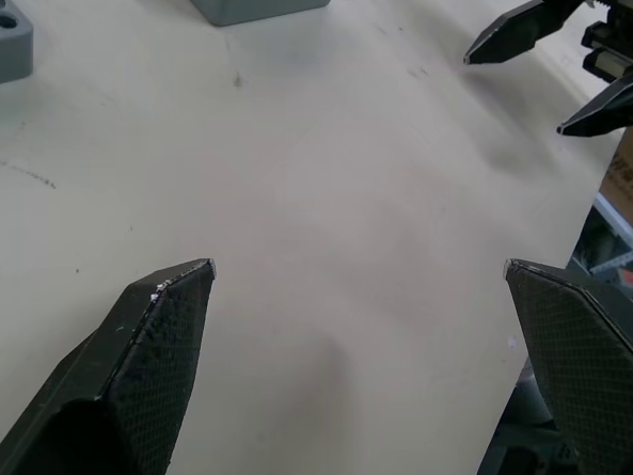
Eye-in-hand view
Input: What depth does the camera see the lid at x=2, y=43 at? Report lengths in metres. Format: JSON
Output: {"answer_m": 0.108}
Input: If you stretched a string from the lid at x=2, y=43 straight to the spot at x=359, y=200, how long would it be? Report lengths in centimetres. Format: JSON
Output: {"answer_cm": 11.4}
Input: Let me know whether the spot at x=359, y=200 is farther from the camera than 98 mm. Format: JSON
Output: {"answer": true}
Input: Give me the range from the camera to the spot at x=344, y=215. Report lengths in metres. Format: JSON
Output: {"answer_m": 0.151}
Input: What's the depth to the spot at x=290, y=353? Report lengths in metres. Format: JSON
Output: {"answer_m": 0.116}
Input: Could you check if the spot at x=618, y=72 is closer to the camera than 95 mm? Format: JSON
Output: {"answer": false}
